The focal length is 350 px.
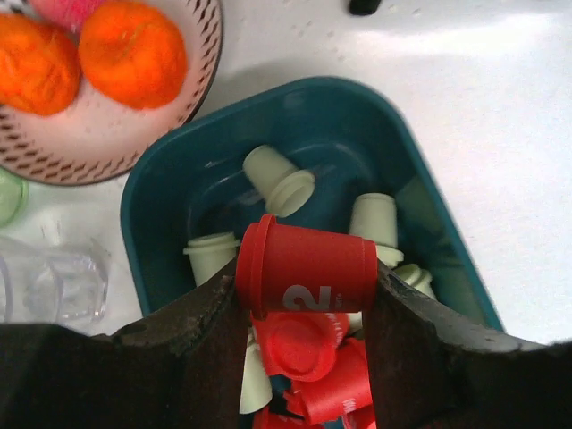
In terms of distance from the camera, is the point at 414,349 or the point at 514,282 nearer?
the point at 414,349

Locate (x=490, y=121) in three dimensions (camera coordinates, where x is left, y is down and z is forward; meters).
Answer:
(-0.141, -0.065, 0.240)

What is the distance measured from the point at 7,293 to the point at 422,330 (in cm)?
19.0

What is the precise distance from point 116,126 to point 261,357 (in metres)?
0.201

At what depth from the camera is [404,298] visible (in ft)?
0.303

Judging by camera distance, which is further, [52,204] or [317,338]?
[52,204]

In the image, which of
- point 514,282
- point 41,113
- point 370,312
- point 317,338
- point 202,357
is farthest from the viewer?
point 41,113

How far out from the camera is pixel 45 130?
0.884ft

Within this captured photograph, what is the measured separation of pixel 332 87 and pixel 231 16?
14.3 cm

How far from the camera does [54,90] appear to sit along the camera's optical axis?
0.243 metres

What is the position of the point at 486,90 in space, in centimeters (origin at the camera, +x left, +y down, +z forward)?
(-14.1, -8.8, 24.4)

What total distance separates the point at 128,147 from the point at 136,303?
0.115 meters

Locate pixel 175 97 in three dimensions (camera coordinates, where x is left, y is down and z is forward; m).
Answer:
(0.083, -0.088, 0.259)

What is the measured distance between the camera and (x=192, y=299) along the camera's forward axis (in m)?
0.093

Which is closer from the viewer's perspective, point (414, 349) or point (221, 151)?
point (414, 349)

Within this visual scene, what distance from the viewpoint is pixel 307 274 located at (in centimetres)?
10.9

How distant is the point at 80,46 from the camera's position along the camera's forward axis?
0.225 metres

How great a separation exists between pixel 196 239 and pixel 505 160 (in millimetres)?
213

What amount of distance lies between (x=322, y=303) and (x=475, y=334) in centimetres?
5.0

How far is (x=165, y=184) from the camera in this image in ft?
0.719

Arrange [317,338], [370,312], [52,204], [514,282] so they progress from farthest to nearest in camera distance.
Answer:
[52,204] → [514,282] → [317,338] → [370,312]

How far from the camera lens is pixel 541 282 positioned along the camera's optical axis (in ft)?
0.722

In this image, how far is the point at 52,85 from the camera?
241 mm
